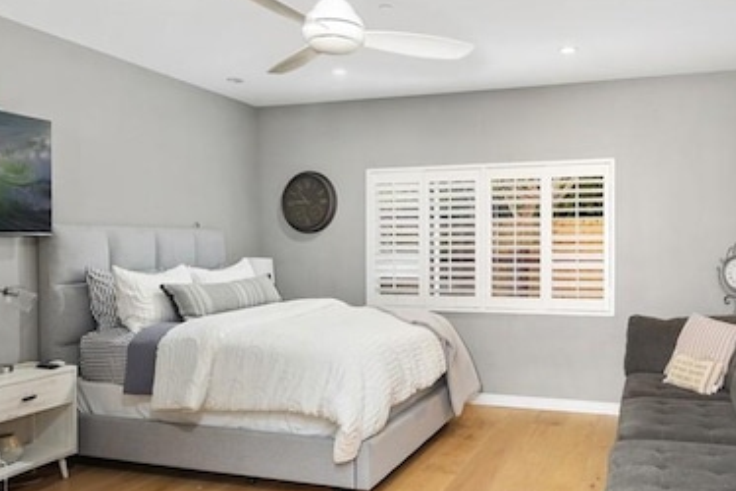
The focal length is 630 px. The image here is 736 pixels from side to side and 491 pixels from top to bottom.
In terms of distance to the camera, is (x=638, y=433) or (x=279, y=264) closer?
(x=638, y=433)

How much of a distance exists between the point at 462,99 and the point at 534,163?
2.81 feet

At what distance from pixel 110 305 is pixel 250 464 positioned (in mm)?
1367

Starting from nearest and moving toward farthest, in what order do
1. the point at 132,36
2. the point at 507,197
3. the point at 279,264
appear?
the point at 132,36 < the point at 507,197 < the point at 279,264

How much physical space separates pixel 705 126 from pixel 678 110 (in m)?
0.24

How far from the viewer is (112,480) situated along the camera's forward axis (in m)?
3.88

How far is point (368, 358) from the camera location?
3.34 m

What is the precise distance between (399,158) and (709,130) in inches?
100

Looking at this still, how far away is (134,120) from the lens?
4.77 m

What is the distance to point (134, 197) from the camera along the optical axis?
4762 mm

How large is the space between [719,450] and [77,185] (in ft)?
13.1

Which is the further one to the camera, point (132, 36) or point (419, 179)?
point (419, 179)

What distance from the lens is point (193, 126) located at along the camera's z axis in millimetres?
5344

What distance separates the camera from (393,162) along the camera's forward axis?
5.56m

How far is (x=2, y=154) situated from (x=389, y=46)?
2.28 meters

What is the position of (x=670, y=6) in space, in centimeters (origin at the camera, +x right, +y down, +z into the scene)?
(164, -130, 321)

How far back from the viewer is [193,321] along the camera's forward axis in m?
3.92

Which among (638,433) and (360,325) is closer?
(638,433)

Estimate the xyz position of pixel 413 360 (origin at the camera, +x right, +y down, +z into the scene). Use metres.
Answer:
(0.29, 0.70, 3.79)

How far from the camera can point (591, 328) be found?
15.8ft

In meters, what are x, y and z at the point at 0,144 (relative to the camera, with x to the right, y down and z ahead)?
(-1.98, -0.55, 3.77)

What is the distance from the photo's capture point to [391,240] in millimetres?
5596

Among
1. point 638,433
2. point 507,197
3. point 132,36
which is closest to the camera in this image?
point 638,433
